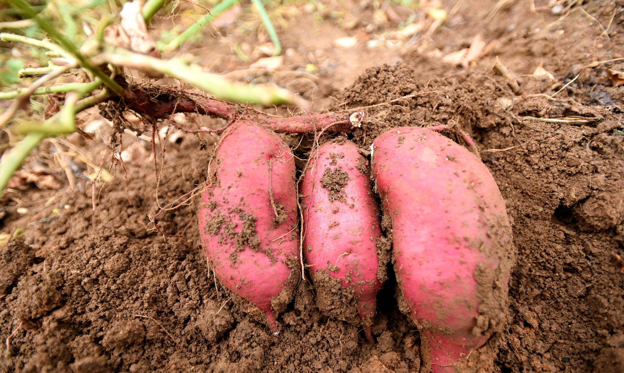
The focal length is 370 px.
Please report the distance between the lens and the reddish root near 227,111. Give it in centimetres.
25.4
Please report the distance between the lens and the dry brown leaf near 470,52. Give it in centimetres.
33.7
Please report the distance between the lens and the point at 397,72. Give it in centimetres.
27.8
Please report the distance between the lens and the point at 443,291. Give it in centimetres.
19.5
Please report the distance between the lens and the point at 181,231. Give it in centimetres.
26.1
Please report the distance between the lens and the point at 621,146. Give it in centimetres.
23.4
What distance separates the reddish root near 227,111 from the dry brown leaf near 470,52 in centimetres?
22.8
